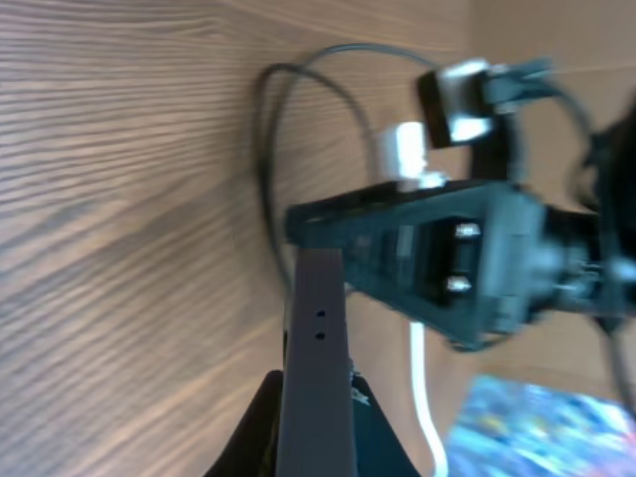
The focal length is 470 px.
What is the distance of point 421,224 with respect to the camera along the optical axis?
0.191 m

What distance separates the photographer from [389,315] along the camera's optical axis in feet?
1.821

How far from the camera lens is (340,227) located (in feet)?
0.608

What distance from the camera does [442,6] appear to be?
671 millimetres

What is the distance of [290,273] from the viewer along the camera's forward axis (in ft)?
1.213

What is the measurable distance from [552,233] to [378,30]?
347mm

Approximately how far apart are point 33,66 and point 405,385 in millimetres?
543

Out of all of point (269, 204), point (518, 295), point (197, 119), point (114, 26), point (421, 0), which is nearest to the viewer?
point (518, 295)

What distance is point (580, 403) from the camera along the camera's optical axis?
0.907 metres

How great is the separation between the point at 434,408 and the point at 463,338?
60.4 cm

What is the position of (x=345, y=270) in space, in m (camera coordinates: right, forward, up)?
(0.011, 0.185, -0.013)

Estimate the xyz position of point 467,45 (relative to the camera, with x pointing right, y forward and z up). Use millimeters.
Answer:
(257, 792, 333)

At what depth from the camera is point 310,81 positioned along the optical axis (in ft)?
1.263

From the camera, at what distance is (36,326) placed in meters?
0.208

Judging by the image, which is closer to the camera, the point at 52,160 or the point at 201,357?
the point at 52,160

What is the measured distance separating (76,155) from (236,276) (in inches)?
5.23

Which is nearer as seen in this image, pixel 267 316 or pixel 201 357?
pixel 201 357

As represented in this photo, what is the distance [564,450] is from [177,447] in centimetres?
94.2

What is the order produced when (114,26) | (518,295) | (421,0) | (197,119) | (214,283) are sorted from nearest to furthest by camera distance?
(518,295), (114,26), (197,119), (214,283), (421,0)

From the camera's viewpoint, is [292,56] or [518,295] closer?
[518,295]

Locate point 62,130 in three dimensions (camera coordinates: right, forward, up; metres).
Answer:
(-0.117, 0.213, 0.050)

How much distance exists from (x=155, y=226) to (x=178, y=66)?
0.093m

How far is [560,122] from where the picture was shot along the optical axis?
775 mm
